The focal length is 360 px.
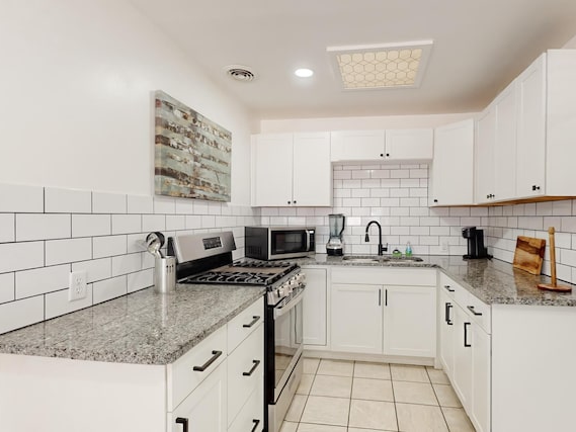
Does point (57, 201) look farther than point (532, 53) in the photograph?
No

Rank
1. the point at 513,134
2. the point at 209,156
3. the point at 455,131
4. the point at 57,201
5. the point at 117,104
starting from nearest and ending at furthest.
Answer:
the point at 57,201 < the point at 117,104 < the point at 513,134 < the point at 209,156 < the point at 455,131

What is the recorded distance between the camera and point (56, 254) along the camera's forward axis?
1.46m

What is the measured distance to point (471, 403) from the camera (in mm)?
2115

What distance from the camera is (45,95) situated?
1409 millimetres

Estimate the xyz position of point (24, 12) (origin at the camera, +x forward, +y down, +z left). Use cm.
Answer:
(134, -73, 94)

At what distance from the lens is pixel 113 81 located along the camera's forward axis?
1.76m

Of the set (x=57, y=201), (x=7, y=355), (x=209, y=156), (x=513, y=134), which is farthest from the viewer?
(x=209, y=156)

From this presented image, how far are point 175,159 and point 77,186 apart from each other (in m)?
0.71

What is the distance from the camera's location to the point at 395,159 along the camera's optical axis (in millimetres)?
3479

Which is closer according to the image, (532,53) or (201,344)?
(201,344)

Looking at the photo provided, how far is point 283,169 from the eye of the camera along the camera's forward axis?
3.69 m

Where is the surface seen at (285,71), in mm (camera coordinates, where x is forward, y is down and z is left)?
(2653, -1053, 12)

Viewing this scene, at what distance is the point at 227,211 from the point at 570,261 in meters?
2.44

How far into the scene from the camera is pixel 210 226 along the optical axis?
2800 mm

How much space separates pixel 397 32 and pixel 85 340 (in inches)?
84.3

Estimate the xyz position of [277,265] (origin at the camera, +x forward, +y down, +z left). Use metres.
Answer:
(2.88, 0.39, 0.08)

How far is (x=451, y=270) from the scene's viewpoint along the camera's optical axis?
2.69 m

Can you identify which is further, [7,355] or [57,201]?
[57,201]

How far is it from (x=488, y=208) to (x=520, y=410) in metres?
2.23

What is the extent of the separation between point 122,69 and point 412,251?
9.88 feet

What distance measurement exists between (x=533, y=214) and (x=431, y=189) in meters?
1.08

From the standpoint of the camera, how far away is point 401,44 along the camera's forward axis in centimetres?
220
